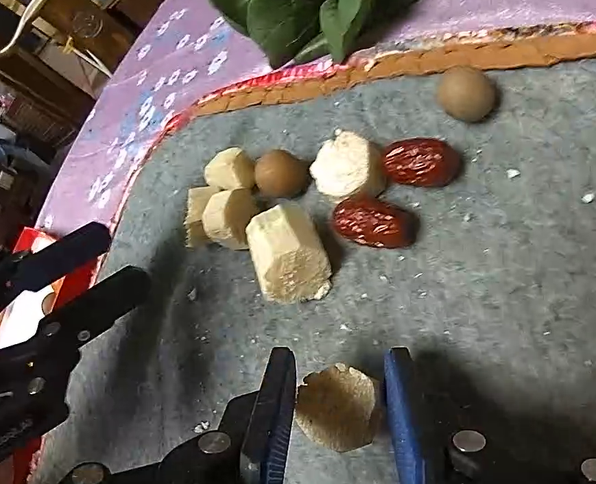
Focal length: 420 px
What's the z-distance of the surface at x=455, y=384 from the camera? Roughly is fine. I'd estimate 12 cm.
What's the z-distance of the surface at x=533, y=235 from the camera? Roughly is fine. I'd estimate 12 cm.
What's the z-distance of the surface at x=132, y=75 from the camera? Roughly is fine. I'd estimate 51 cm.
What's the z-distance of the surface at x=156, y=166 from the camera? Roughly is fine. I'd estimate 29 cm.
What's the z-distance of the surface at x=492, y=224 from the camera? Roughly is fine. I'd estimate 13 cm.
